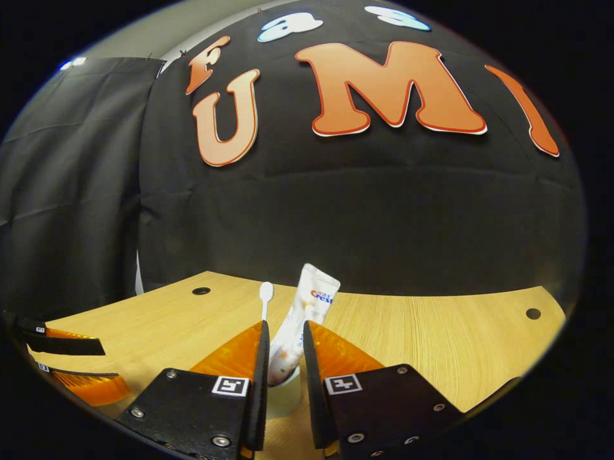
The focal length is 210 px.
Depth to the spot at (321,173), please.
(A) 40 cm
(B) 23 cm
(A) 40 cm
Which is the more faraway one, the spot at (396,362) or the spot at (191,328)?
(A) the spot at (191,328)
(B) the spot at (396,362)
(A) the spot at (191,328)
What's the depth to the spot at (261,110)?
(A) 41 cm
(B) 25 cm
(A) 41 cm
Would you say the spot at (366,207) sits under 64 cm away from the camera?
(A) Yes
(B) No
(A) Yes
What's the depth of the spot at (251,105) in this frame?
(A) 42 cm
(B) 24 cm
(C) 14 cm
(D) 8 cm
(A) 42 cm
